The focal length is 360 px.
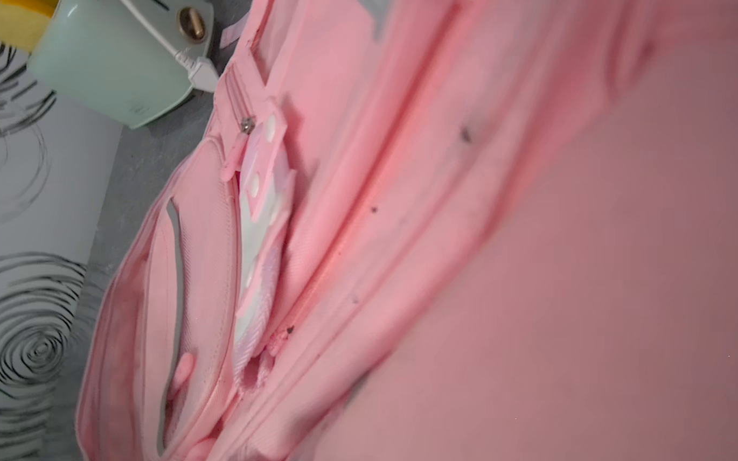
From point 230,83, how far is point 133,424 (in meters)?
0.244

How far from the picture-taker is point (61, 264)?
51.0 centimetres

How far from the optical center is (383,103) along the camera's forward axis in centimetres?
11.7

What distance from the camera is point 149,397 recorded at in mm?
236

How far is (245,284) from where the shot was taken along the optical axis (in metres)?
0.171

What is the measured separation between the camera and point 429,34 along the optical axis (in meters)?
0.114

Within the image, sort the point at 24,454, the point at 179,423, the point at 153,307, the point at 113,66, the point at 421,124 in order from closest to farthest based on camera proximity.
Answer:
the point at 421,124 < the point at 179,423 < the point at 153,307 < the point at 113,66 < the point at 24,454

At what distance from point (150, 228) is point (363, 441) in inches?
11.60

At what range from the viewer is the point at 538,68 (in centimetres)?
9.0

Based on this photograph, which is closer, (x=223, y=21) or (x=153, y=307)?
(x=153, y=307)

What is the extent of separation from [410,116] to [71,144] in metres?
0.670

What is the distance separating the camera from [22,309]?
0.464m

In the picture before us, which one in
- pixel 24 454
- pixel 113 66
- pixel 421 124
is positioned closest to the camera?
pixel 421 124

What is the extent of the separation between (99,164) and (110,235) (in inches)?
5.68

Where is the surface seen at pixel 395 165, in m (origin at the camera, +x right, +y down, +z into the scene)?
(0.007, -0.020, 0.120)

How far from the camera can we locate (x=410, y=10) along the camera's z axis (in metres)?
0.110

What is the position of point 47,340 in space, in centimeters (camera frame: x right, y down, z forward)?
(-50.2, 16.2, 48.6)

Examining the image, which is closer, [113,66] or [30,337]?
[113,66]

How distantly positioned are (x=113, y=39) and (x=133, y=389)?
1.041 ft

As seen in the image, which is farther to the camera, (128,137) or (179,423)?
(128,137)

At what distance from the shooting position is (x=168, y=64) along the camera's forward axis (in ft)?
1.188

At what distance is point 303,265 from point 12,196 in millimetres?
608

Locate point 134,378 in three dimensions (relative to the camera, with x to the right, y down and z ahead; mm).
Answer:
(-182, 108, 254)
